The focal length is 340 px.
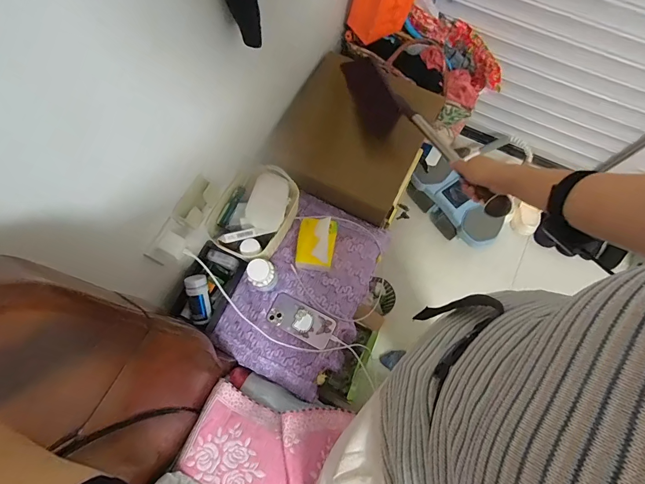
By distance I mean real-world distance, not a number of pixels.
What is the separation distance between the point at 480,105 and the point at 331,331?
111.9cm

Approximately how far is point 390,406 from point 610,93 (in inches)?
50.22

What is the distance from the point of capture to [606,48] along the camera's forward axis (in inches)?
39.05

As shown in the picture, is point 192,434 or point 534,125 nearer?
point 192,434

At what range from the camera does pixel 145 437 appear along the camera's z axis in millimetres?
620

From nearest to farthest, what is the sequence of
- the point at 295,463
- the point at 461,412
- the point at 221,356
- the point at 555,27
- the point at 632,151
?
the point at 461,412, the point at 295,463, the point at 221,356, the point at 555,27, the point at 632,151

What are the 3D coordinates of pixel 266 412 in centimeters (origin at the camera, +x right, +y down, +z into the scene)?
(-11.8, 36.1, 71.4)

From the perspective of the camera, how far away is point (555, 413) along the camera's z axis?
0.606ft

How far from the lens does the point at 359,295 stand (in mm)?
858

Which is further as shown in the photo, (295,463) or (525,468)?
(295,463)

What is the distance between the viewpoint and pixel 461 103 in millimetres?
1034

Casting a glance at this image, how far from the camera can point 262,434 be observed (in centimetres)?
68.5

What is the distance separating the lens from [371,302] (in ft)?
3.973

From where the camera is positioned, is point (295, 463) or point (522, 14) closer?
point (295, 463)

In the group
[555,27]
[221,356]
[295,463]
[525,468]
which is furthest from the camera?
[555,27]

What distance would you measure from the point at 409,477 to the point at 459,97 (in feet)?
3.332

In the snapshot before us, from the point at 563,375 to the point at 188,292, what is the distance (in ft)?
2.378

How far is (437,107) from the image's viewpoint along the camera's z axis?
100.6cm

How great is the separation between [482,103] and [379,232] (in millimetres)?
829

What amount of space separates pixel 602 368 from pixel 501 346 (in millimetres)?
118

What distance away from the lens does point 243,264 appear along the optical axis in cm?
84.5

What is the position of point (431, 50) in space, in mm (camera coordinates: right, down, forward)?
(323, -568, 1004)

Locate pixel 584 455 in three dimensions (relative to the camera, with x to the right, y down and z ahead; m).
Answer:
(0.125, 0.101, 0.161)
